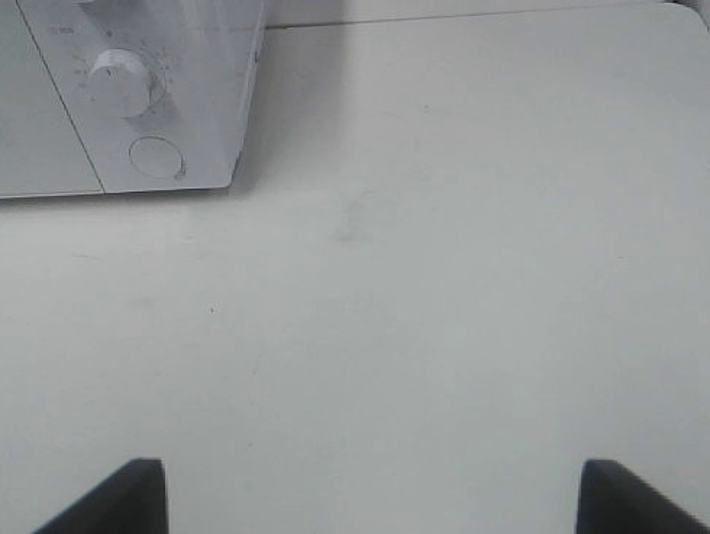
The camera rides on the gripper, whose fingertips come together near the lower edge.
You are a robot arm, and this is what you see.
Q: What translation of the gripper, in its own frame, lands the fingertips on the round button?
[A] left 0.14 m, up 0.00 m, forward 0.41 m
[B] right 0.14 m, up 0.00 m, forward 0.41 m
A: A
